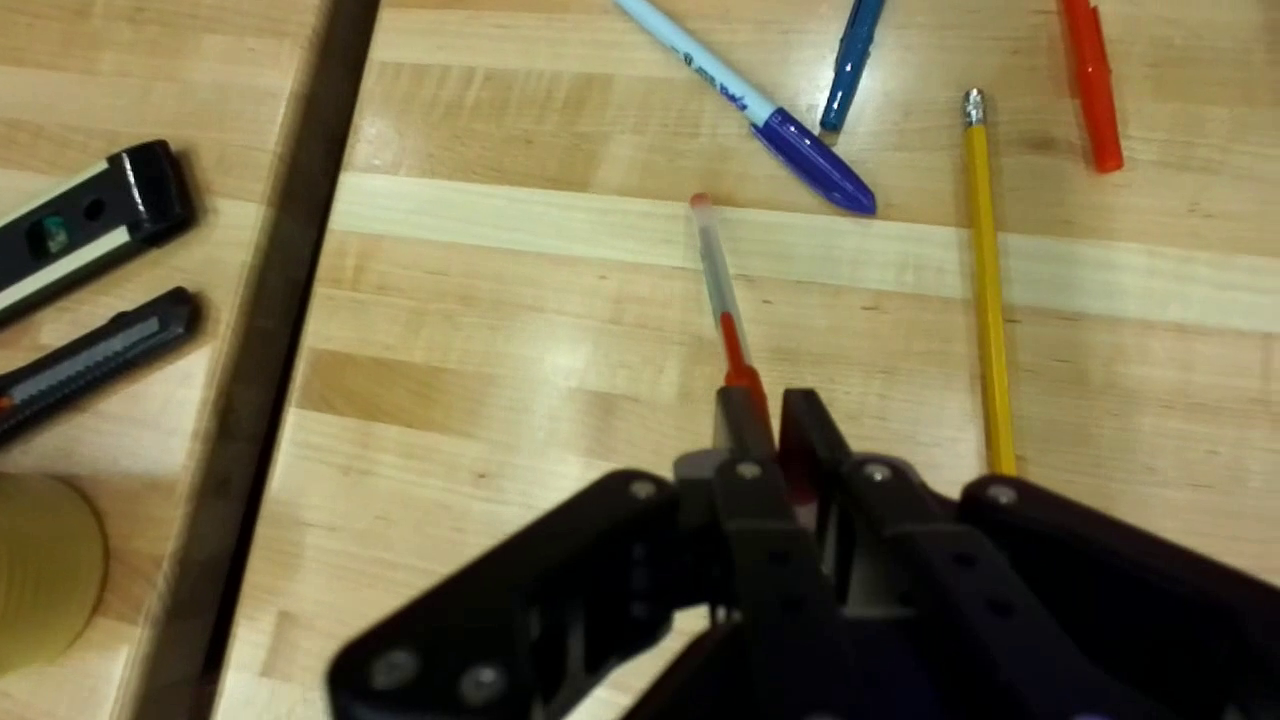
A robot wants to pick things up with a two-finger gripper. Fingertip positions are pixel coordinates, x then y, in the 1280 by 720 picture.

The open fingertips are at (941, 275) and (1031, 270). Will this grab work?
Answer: Yes

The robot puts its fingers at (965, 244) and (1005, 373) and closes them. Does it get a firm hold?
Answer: No

